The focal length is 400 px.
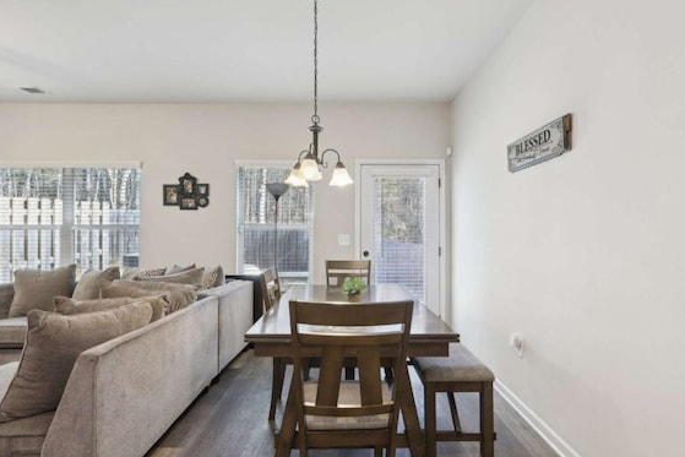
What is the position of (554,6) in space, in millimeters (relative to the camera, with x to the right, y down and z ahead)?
(1242, -1299, 2338)

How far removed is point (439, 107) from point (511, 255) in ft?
7.88

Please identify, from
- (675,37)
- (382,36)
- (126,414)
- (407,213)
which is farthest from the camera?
(407,213)

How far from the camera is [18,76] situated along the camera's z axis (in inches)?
154

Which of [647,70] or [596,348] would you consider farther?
[596,348]

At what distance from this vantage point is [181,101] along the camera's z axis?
4619 millimetres

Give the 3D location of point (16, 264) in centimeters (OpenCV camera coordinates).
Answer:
(-378, 41, 470)

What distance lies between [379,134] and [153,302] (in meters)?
3.23

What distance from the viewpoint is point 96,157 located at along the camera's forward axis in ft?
15.4

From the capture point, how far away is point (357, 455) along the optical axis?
2132 mm

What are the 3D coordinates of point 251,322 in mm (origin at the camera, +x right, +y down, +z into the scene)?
(-972, 1013, 4308)

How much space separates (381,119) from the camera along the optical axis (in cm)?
469

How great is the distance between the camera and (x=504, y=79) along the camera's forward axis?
308 cm

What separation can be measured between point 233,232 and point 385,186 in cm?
186

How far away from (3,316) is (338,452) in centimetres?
328

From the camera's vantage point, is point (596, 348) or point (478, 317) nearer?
point (596, 348)

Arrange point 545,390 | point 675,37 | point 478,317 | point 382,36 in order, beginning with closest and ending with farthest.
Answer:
point 675,37, point 545,390, point 382,36, point 478,317

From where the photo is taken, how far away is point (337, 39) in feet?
10.3

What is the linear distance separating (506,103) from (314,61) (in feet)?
5.40

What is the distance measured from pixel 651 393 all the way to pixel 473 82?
307cm

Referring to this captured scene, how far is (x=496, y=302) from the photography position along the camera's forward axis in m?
3.20

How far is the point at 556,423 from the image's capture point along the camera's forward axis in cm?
223
